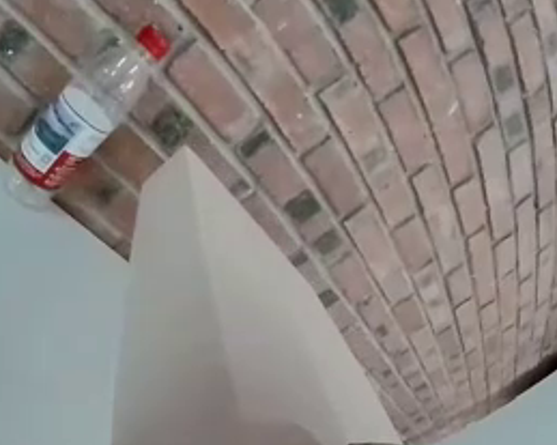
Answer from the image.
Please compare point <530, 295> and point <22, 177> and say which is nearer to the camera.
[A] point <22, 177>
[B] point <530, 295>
[A] point <22, 177>

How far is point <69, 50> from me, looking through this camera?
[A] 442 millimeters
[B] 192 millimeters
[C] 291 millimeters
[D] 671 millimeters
[C] 291 millimeters

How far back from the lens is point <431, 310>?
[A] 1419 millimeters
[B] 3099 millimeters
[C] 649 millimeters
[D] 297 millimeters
[C] 649 millimeters

